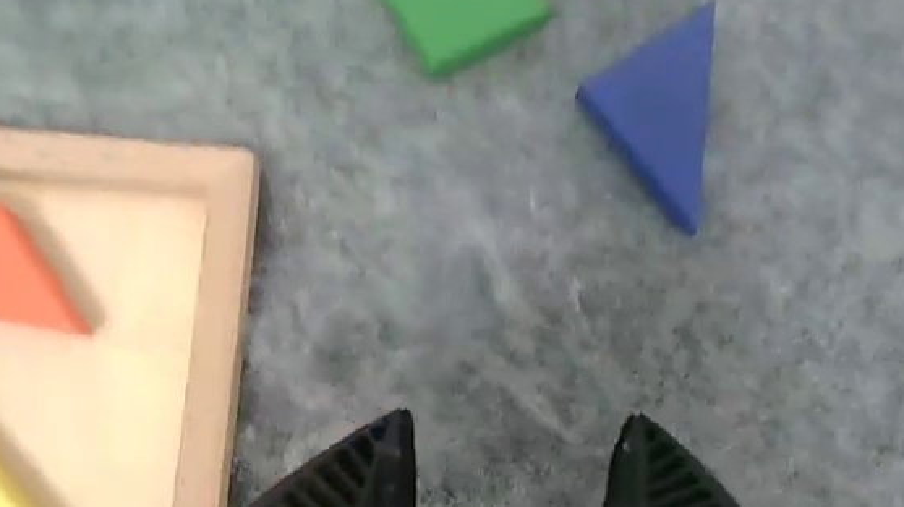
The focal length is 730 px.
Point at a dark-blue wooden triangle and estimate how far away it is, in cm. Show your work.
Position in the image: (661, 101)
Edge pixels: (587, 112), (708, 119)
Span in the image = √((708 - 587)² + (119 - 112)²) = 121 px
True span ≈ 3.2 cm
Distance = focal length · true span / span in the image = 730 · 3.2 / 121 = 19.3 cm
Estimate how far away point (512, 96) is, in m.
0.195
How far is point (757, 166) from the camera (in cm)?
20.0
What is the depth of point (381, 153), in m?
0.187
